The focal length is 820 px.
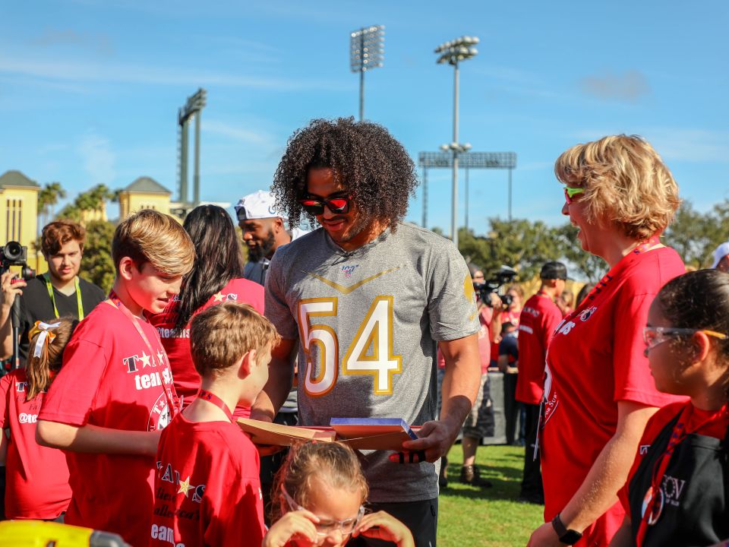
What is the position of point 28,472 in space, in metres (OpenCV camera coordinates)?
(-1.53, 0.90, 3.74)

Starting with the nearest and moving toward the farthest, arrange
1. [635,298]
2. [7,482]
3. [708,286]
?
[708,286] → [635,298] → [7,482]

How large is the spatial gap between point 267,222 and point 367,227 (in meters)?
2.39

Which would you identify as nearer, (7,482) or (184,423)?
(184,423)

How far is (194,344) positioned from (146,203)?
53.3 metres

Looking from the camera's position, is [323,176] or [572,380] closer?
[572,380]

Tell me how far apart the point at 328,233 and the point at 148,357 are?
2.57 feet

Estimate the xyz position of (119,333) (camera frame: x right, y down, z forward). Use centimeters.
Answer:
(-85, 21, 284)

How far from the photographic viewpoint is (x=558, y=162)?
251 cm

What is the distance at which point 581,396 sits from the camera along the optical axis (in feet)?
7.82

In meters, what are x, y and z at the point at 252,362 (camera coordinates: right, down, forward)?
(-0.36, 0.29, 2.65)

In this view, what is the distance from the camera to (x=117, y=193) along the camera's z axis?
5456 cm

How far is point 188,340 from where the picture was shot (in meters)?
3.58

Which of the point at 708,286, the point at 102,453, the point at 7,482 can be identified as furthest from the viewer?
the point at 7,482

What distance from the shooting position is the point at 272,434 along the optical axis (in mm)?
2423

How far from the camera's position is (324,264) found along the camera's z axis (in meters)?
2.92

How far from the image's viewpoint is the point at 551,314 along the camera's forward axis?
801 cm

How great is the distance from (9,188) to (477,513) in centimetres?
3839

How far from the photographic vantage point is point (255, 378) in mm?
2663

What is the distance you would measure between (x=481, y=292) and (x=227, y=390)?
7.62 metres

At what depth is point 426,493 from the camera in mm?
2801

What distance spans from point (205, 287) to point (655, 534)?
2.35m

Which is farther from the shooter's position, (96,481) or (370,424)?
(96,481)
